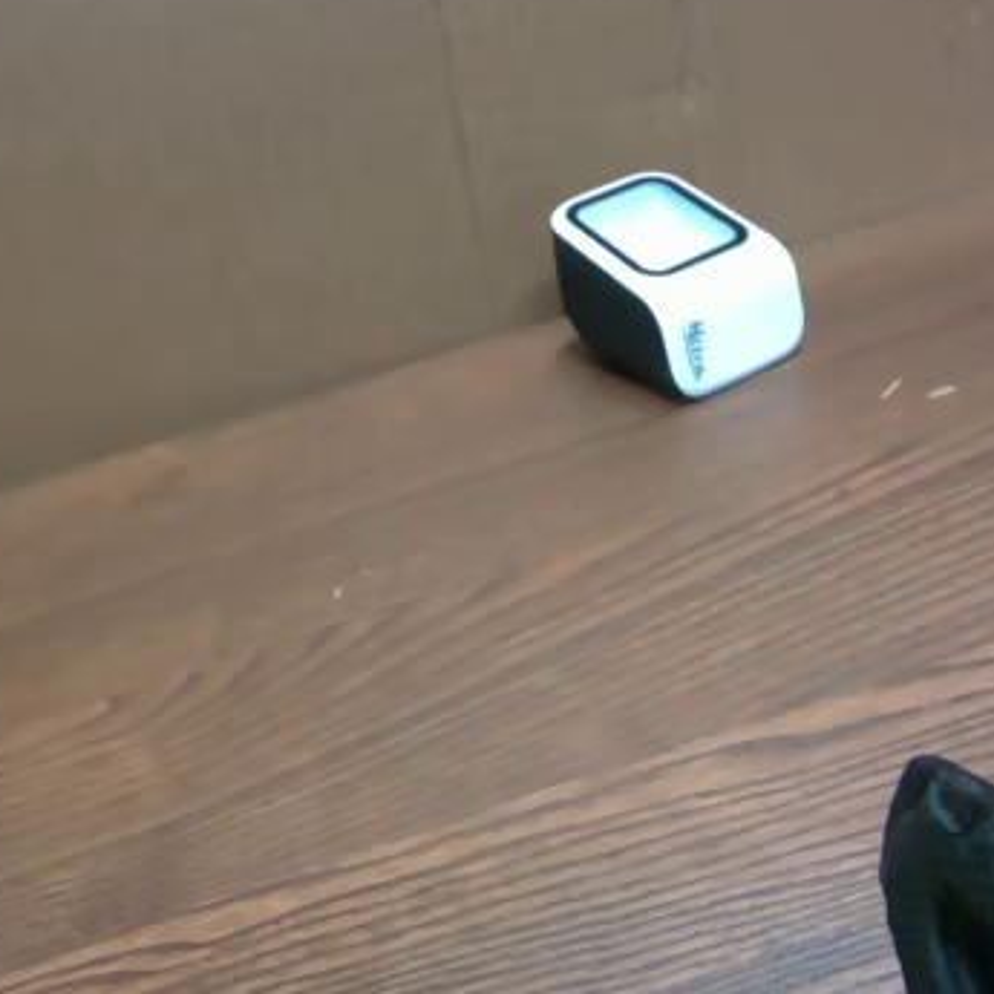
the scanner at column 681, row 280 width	11.4 cm
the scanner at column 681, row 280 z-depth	47.1 cm
